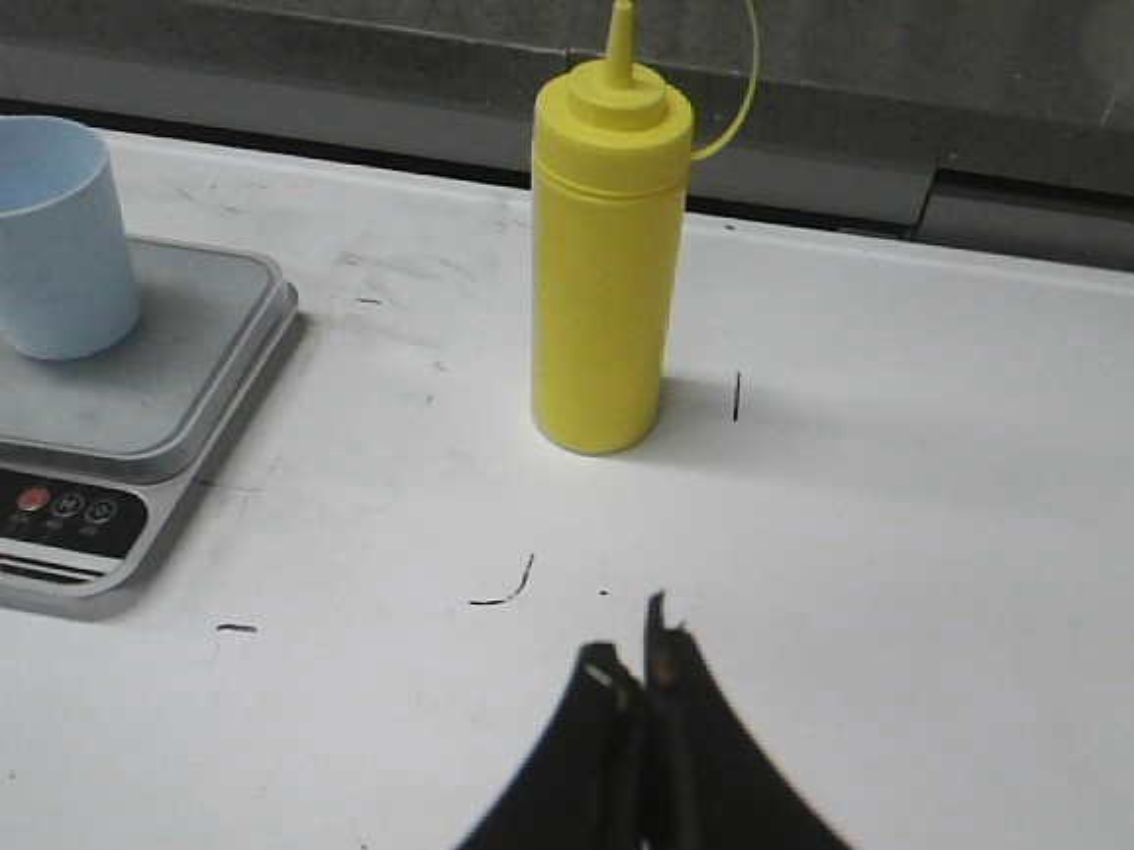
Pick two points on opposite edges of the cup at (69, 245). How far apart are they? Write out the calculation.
Physical size ≈ 10.1 cm
Edge pixels: (69, 120), (69, 360)
Size in pixels = 360 − 120 = 240 px
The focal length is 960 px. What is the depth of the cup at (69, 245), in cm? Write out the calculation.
Distance = focal length × physical size / size in pixels = 960 × 10.1 / 240 = 40.4 cm
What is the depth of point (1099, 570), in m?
0.437
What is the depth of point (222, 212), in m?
0.574
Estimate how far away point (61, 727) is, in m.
0.352
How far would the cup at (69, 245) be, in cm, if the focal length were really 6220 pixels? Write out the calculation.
Distance = focal length × physical size / size in pixels = 6220 × 10.1 / 240 = 261.8 cm
